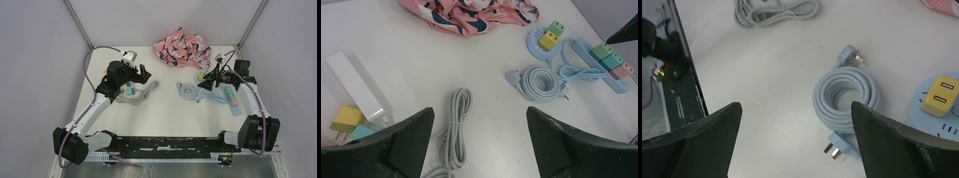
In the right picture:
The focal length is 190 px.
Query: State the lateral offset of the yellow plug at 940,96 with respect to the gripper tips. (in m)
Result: right: 0.166
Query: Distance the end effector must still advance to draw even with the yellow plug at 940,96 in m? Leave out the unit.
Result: 0.045
